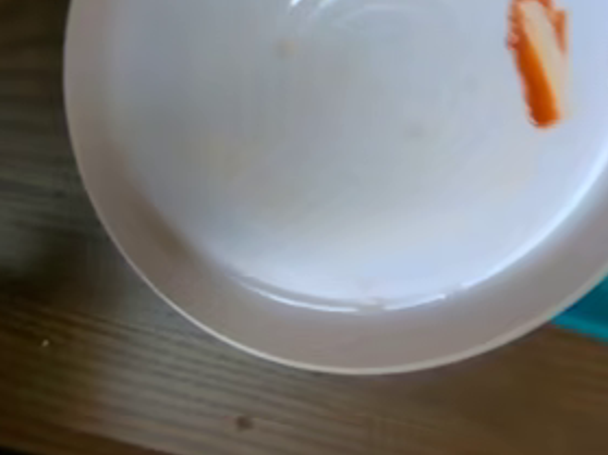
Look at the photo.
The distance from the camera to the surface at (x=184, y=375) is 10.8 inches.
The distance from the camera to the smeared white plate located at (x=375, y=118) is 8.8 inches.
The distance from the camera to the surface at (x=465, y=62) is 8.6 inches.
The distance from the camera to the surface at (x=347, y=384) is 11.1 inches.
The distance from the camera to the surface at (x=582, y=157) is 9.2 inches.
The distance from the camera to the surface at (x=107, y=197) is 8.2 inches.
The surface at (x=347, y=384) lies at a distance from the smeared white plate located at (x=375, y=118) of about 4.4 inches.
